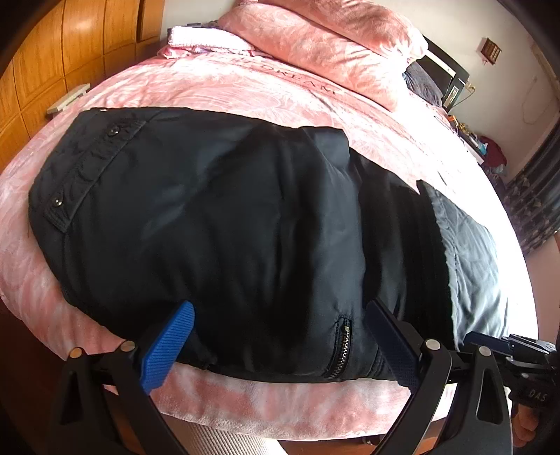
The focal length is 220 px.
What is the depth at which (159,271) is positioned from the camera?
0.367 ft

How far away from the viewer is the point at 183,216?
0.128m

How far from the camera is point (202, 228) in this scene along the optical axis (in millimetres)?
129

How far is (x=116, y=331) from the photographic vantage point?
9.7 cm

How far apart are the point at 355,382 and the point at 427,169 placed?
440mm

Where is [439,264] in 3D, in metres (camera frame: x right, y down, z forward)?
(0.141, 0.023, 0.149)

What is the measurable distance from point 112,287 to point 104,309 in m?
0.016

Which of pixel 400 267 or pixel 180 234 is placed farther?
pixel 400 267

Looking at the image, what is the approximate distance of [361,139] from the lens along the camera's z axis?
325 mm

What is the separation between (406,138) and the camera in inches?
16.44

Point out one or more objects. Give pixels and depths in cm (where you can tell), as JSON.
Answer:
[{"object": "pink bedspread", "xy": [245, 88], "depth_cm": 32.5}, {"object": "folded white towel", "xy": [203, 37]}, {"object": "cluttered side table", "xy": [480, 147]}]

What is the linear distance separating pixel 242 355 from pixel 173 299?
51 mm

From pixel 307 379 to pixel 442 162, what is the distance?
63.9cm

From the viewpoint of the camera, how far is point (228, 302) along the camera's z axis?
0.116 meters

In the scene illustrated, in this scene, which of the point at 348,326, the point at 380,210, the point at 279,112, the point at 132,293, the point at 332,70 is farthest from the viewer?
the point at 332,70

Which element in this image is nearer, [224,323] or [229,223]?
[224,323]

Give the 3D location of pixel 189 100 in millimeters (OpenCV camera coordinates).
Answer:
(-137, -208, 256)

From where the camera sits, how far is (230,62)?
399 mm
